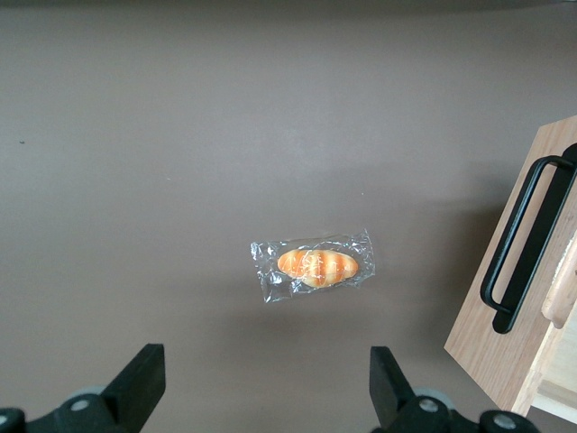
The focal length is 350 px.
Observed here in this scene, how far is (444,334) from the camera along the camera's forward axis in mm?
597

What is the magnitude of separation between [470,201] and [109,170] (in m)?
0.613

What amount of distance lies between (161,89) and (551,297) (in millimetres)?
599

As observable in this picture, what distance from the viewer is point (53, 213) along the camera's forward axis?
1.968 feet

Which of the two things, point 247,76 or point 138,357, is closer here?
point 138,357

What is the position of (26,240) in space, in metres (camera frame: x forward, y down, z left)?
(0.604, 0.033, 0.460)

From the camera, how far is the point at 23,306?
0.611 metres

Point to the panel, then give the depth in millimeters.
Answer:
(481, 338), 383 millimeters

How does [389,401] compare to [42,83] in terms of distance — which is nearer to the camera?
[389,401]

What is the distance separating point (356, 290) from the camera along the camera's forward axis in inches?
23.44

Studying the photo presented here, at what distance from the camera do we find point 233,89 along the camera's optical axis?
581mm

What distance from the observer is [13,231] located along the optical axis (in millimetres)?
604

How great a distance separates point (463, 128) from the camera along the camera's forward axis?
0.578 metres

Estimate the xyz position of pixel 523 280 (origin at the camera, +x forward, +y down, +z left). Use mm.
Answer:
(341, 58, -228)

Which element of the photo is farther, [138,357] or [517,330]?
[517,330]

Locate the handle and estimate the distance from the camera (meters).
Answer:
(511, 230), 0.349 meters

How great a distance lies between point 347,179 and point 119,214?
1.292 ft

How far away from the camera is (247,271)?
59.8 cm

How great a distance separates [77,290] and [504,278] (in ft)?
2.124
